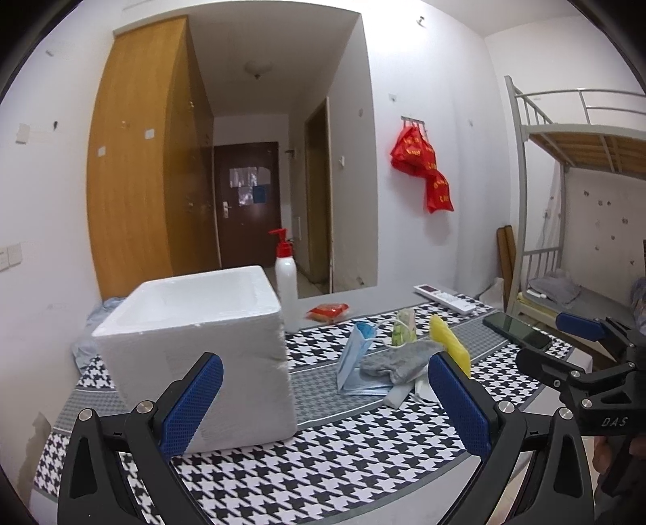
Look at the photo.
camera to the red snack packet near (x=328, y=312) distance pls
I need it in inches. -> 20.4
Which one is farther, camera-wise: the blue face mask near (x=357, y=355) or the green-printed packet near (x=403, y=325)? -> green-printed packet
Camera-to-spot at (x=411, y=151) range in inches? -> 50.8
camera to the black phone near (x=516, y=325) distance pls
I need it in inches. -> 16.0
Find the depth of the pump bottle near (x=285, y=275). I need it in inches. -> 17.5
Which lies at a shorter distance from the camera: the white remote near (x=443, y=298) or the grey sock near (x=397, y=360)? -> grey sock
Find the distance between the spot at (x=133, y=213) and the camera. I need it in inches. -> 42.9
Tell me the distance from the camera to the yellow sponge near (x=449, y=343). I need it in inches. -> 12.0
